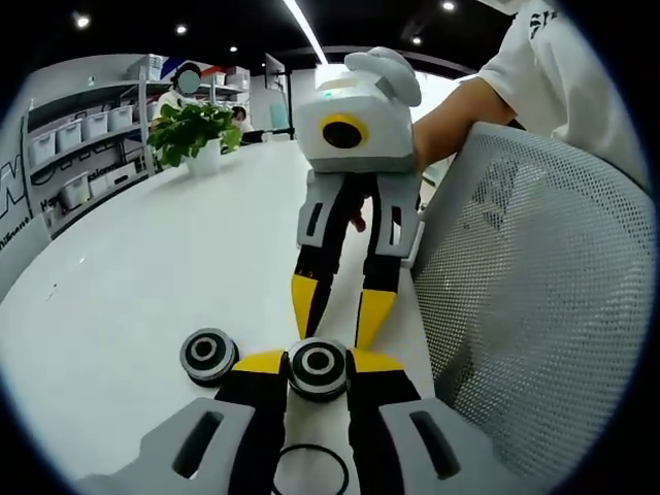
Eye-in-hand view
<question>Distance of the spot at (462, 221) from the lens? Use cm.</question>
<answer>19.0cm</answer>
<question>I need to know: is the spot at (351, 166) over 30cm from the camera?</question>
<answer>no</answer>
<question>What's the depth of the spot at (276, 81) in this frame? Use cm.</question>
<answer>156.6cm</answer>
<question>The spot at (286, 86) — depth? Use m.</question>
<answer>1.645m</answer>
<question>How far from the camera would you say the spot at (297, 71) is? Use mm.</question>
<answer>4103mm</answer>
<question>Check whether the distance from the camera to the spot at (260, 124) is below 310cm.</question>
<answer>no</answer>
